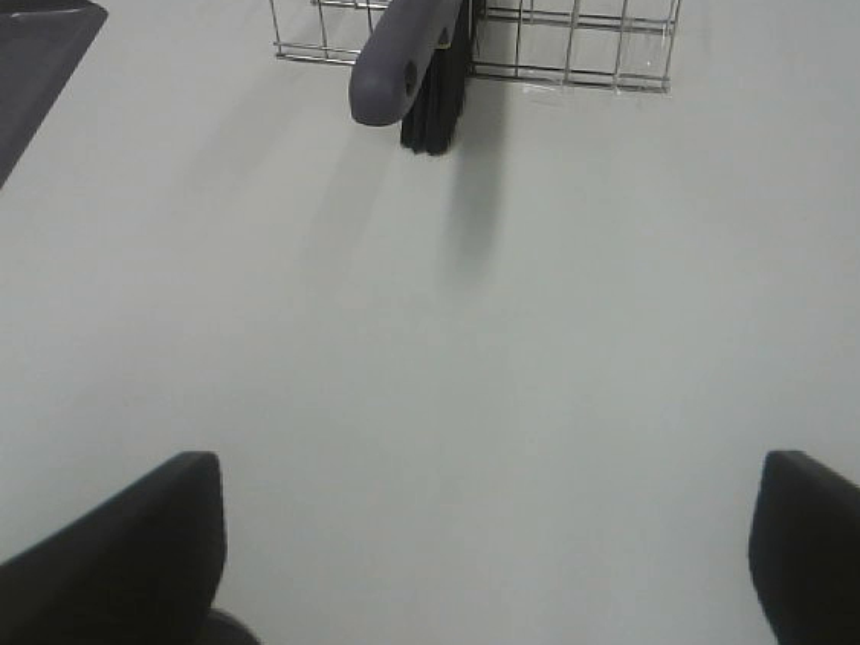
**In the eye-in-hand camera, how far vertically is the brush at column 408, row 52 from the gripper's approach line? (Unit: inches) Count down as positive.**
-2.1

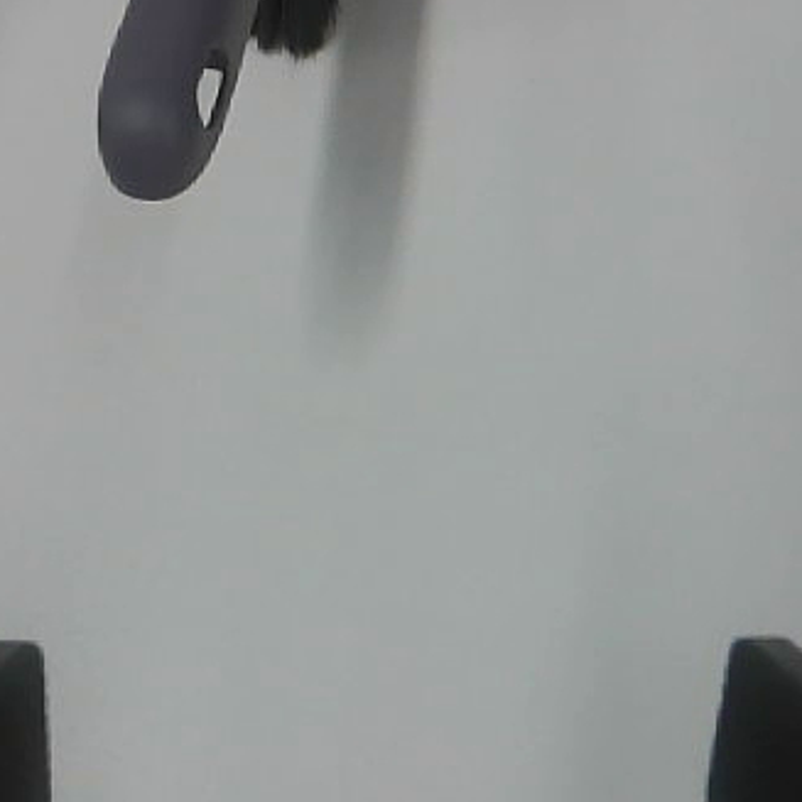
**In the eye-in-hand camera, how far vertically is the brush handle at column 182, row 35 from the gripper's approach line? (Unit: inches) Use signs: + is down.**
-2.0

